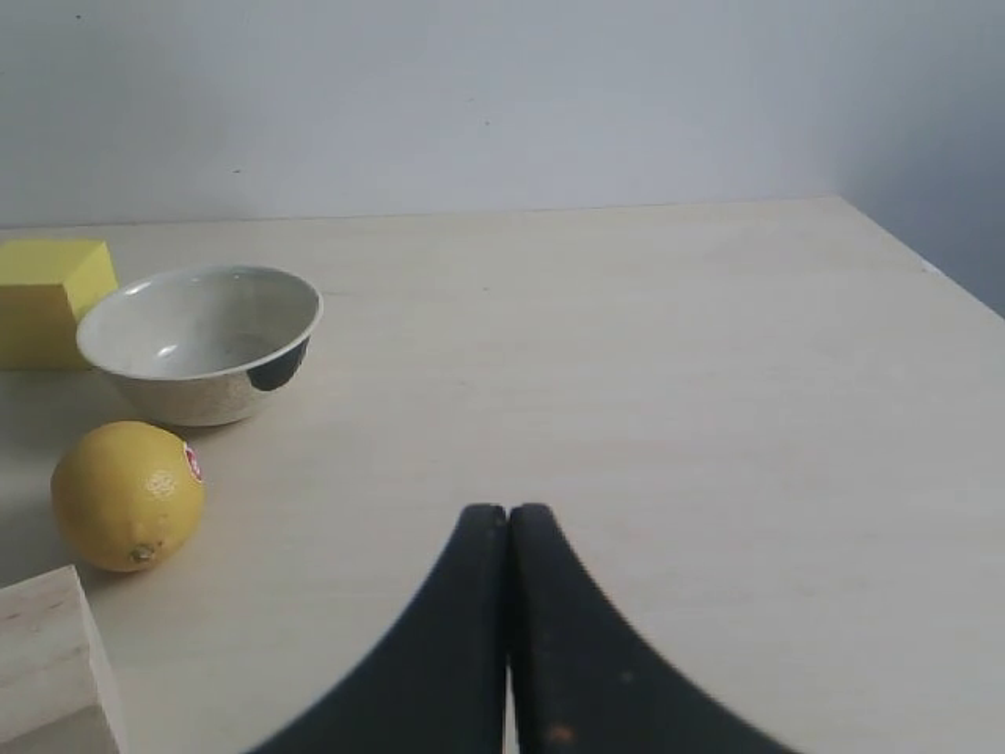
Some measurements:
To centre the lemon, which direction would be counterproductive to pan, right or left?

right

In a 1x2 grid whose cells are indexed by decreasing x, which cell contains the lemon, column 0 or column 1?

column 1

